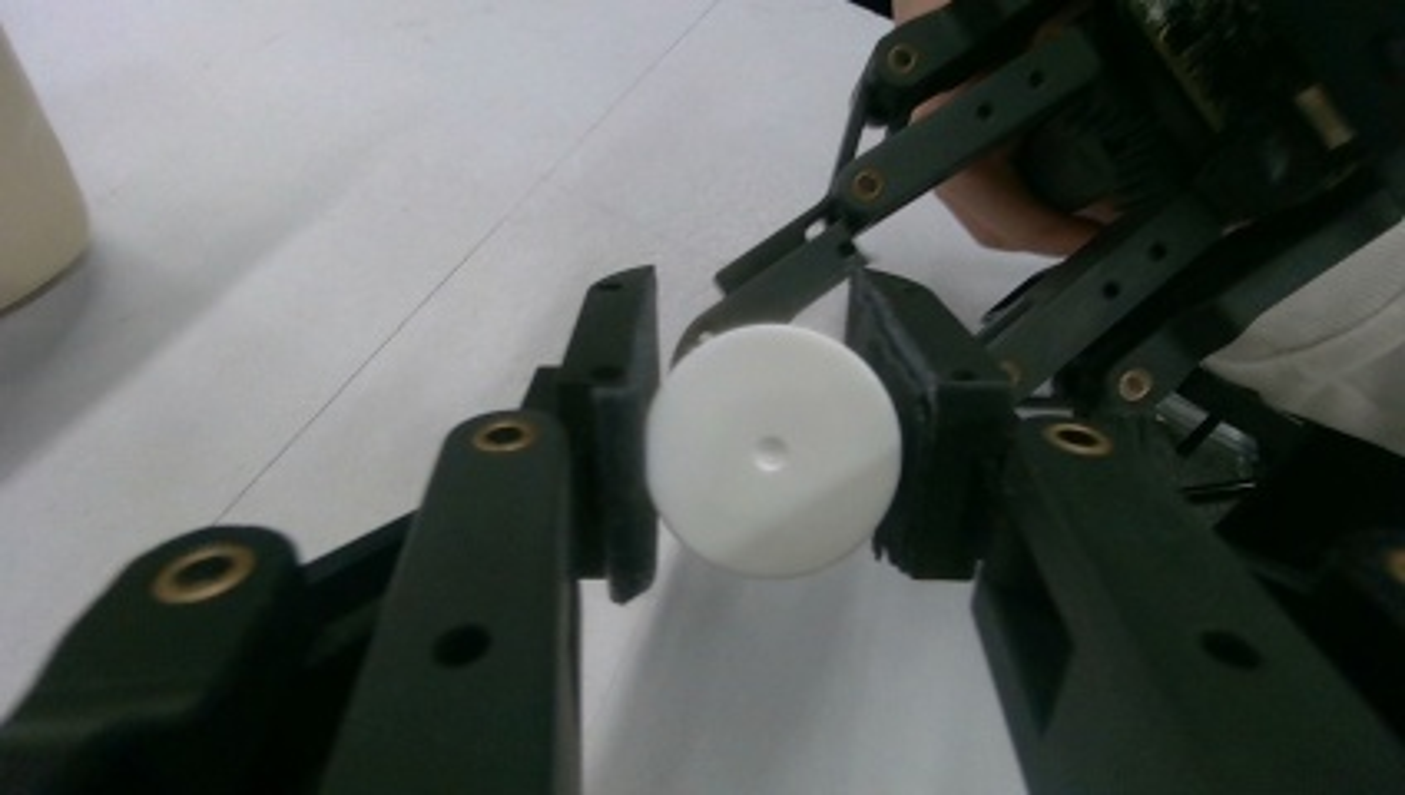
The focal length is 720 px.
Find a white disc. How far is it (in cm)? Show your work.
Position in the image: (773, 419)
Edges: (647, 450), (899, 450)
Apparent size = 899 - 647 = 252 px
Actual size ≈ 2.9 cm
Distance = focal length * actual size / apparent size = 720 * 2.9 / 252 = 8.3 cm
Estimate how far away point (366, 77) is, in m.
0.252
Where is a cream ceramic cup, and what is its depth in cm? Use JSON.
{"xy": [41, 200], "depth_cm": 15.7}
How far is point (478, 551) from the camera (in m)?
0.062
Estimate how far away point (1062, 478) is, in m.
0.072
